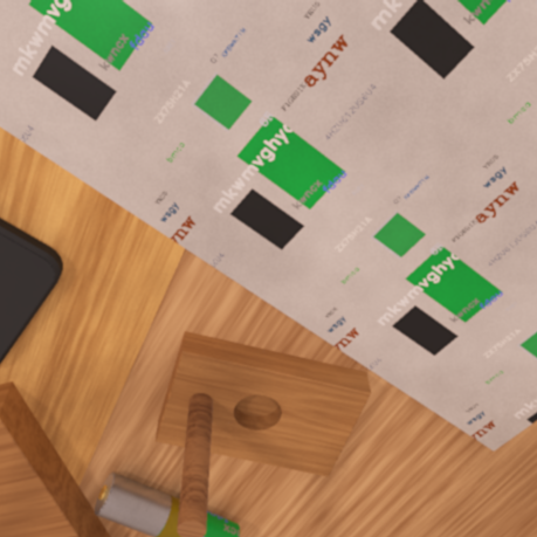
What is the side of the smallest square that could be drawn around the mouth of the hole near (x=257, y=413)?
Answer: 0.021 m
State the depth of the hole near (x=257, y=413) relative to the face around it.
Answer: 0.009 m
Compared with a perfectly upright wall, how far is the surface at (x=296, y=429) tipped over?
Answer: 90 degrees
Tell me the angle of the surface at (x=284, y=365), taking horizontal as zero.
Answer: 90 degrees
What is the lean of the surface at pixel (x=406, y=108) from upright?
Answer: 90 degrees
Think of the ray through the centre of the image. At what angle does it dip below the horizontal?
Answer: 58 degrees
